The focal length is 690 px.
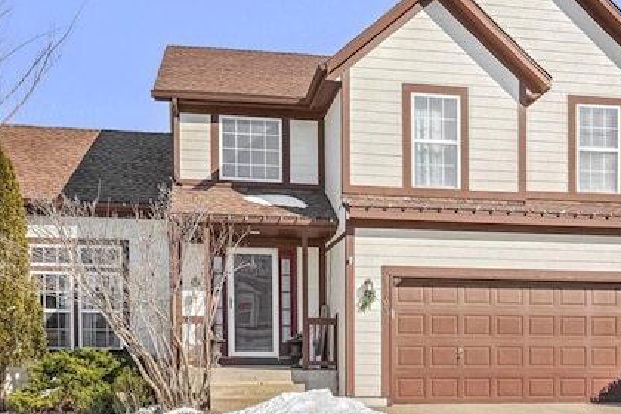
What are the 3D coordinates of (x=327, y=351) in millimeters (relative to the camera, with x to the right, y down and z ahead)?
(302, 2535, 12200)

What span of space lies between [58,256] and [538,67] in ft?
31.2

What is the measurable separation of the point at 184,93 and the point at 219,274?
350 cm

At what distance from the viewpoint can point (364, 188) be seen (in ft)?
39.1

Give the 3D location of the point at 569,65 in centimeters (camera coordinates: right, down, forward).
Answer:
(508, -276, 1326)

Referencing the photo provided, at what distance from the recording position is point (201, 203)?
12213 millimetres

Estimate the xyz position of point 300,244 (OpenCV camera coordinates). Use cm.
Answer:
(-18, 72, 1333)

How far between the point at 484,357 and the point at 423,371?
111cm

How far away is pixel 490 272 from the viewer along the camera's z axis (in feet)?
38.9

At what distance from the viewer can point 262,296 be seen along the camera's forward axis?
13.4 meters

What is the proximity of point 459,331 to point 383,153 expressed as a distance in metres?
3.34

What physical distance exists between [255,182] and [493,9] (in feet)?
18.9

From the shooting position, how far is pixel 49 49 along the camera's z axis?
14.6ft

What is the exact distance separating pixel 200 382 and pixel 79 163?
19.6 ft

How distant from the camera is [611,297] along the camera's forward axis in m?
12.3

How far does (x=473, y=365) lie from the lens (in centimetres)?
1176

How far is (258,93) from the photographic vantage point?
43.9ft

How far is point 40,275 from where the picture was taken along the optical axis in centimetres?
1304

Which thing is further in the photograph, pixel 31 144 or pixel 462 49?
pixel 31 144
